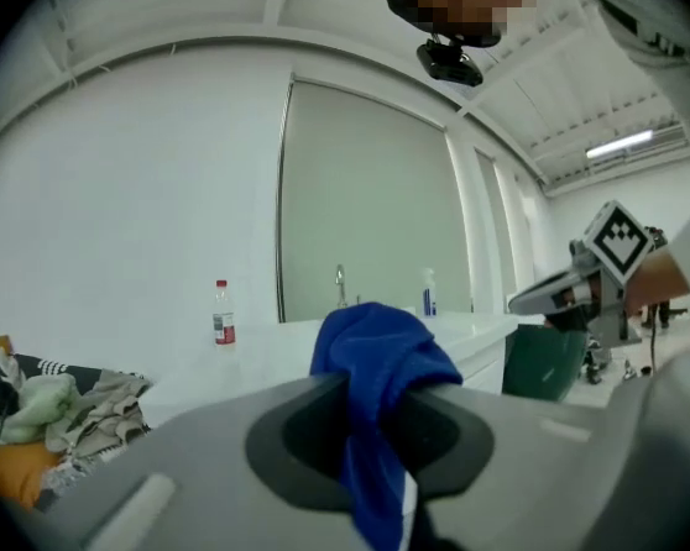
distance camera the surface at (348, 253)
104.6 cm.
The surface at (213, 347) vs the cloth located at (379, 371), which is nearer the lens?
The cloth located at (379, 371).
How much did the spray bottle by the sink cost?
Can't tell from the photo.
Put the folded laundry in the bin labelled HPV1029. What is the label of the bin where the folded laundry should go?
HPV1029
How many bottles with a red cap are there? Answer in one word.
One
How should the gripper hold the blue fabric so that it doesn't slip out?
Pinch it firmly between the jaws.
